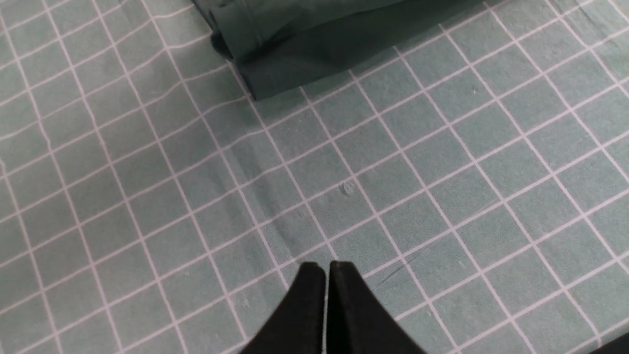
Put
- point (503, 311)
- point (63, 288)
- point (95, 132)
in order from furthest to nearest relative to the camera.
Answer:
point (95, 132), point (63, 288), point (503, 311)

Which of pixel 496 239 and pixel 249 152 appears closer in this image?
pixel 496 239

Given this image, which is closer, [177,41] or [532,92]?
[532,92]

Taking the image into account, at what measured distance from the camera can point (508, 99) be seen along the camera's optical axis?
15.49 inches

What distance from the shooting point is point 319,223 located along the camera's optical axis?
377 mm

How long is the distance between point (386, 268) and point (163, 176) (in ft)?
0.704

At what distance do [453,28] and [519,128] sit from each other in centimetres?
11.4

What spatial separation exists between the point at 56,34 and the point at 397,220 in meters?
0.394

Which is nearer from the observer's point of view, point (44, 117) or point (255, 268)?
point (255, 268)

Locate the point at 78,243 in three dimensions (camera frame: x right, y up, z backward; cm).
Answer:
(-21.0, -5.4, -39.4)

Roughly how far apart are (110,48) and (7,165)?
149 millimetres

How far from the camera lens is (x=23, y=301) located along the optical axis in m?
0.383

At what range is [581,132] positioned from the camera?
0.379 meters

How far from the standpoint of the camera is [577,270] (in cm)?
34.8

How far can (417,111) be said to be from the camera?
39.9 centimetres

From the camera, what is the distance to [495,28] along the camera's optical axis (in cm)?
41.5

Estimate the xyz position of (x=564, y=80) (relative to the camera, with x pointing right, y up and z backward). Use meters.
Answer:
(0.218, 0.090, -0.394)

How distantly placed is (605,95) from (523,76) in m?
0.069

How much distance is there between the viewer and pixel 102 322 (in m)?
0.372

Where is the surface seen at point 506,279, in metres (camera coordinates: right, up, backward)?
(0.149, -0.076, -0.351)

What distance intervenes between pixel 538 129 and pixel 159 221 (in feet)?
1.113

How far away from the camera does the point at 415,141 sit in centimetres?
39.1

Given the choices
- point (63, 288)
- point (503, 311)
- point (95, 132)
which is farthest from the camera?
point (95, 132)
